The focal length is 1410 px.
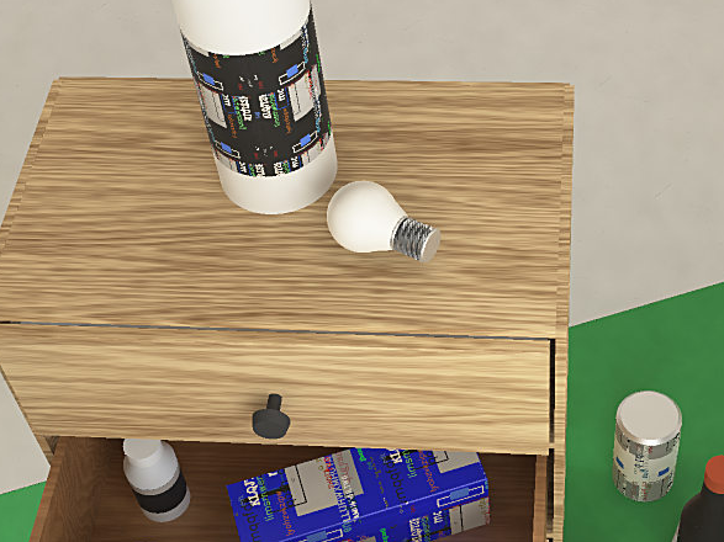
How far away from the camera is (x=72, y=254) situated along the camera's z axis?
1.022 m

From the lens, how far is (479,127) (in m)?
1.062

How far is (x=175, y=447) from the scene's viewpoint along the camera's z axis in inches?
48.86

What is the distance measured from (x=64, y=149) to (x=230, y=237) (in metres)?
0.166

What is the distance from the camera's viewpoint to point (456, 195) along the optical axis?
1.021 meters

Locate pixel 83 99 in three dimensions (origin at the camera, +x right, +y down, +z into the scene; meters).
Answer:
(-0.220, -0.136, 1.124)

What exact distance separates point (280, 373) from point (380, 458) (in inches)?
6.83

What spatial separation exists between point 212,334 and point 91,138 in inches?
8.50

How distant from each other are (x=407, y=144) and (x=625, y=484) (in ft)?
1.885

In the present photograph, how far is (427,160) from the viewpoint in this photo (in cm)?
104.5

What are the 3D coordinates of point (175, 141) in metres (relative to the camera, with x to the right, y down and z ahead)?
(-0.142, -0.099, 1.085)

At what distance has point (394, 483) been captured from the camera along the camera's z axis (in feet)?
3.649

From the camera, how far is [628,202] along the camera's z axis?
286.2 cm

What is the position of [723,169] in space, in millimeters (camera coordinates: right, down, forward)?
(750, -212, 2894)

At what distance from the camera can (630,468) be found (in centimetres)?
143.8

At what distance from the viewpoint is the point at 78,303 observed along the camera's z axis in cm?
99.2
